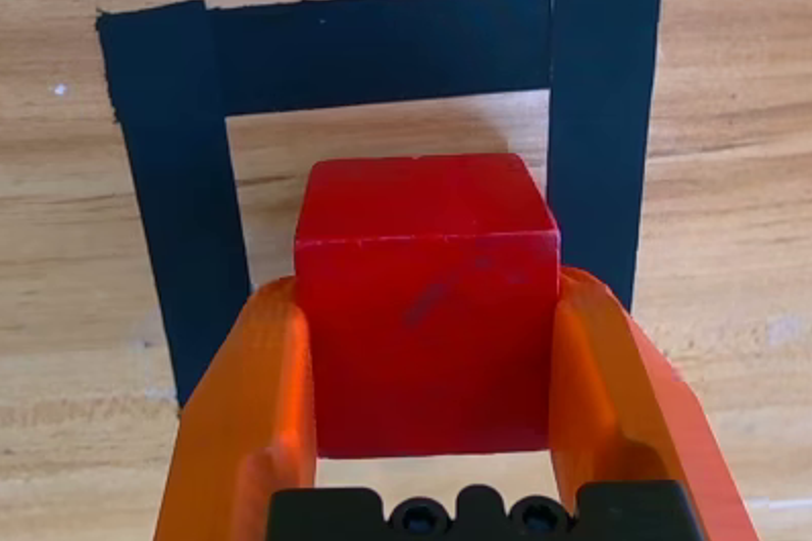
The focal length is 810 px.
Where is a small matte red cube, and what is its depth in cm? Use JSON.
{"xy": [423, 297], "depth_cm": 12.4}
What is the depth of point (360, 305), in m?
0.125
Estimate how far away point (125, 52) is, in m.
0.147
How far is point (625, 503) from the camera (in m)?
0.079
